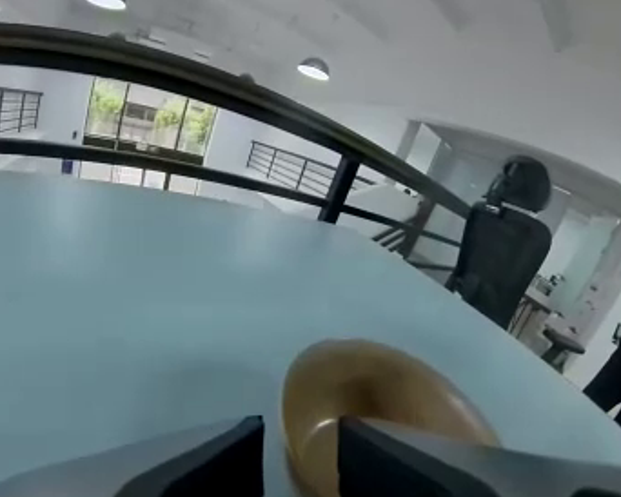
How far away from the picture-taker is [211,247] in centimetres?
35.6

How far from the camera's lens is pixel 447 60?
148.23 inches

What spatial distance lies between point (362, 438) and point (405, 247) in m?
4.286

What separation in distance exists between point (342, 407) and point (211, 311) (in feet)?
0.501

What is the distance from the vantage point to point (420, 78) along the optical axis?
415.8 centimetres

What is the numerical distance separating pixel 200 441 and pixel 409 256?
4387mm

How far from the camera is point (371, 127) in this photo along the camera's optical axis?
4.990m

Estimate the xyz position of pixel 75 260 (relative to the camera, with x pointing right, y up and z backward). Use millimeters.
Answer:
(-226, -5, -215)

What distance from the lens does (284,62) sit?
572.9cm

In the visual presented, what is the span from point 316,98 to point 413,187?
17.872ft

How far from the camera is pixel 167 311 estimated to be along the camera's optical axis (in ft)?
0.677

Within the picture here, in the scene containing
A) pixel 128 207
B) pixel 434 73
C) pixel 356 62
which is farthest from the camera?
pixel 356 62

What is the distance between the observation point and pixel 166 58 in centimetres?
47.6

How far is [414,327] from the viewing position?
1.155ft

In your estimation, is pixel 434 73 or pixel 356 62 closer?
pixel 434 73

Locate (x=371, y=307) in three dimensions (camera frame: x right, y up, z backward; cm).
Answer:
(8.3, -7.9, -36.2)

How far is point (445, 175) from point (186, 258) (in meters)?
5.685

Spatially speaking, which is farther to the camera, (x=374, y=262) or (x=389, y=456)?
(x=374, y=262)

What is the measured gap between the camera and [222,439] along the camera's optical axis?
68mm

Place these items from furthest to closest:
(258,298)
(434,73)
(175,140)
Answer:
(175,140)
(434,73)
(258,298)

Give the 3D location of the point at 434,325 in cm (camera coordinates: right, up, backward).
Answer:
(18.8, -11.3, -38.3)

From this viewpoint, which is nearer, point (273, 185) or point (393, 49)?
point (273, 185)

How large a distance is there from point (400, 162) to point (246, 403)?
104.0cm
